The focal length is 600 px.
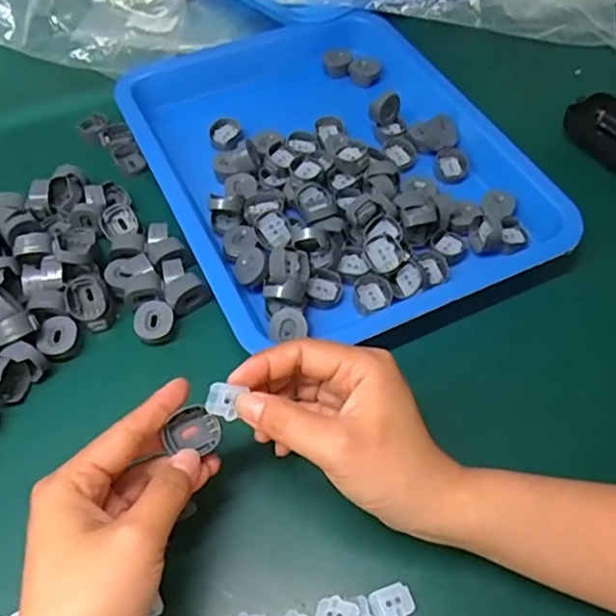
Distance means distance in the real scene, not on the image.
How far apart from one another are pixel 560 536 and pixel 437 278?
0.644 feet

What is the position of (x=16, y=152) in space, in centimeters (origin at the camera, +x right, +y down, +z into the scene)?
(-28.1, -15.0, 58.6)

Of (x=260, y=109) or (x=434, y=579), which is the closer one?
(x=434, y=579)

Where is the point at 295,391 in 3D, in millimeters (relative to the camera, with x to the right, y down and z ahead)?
(-7, 46, 331)

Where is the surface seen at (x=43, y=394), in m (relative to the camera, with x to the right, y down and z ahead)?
(-0.167, 0.055, 0.382)

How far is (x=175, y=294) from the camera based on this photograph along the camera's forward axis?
0.407 m

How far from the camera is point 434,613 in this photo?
30.9 centimetres

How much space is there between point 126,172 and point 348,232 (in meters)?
0.196

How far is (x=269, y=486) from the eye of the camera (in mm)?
358

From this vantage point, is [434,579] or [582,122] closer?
[434,579]

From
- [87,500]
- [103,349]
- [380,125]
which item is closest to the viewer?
[87,500]

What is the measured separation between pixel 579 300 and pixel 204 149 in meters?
0.325

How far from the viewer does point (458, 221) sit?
447 mm

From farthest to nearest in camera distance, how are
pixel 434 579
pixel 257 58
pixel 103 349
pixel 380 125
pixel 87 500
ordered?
pixel 257 58, pixel 380 125, pixel 103 349, pixel 434 579, pixel 87 500

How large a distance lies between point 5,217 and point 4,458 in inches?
6.92

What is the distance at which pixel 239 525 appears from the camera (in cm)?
34.4

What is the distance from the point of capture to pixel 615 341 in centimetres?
43.2

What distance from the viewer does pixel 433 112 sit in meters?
0.514

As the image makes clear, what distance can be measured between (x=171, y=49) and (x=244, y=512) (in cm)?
42.7

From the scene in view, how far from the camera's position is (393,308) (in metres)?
0.410

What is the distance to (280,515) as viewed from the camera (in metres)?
0.347

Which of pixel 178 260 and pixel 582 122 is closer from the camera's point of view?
pixel 178 260

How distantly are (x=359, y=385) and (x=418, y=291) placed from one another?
5.32 inches
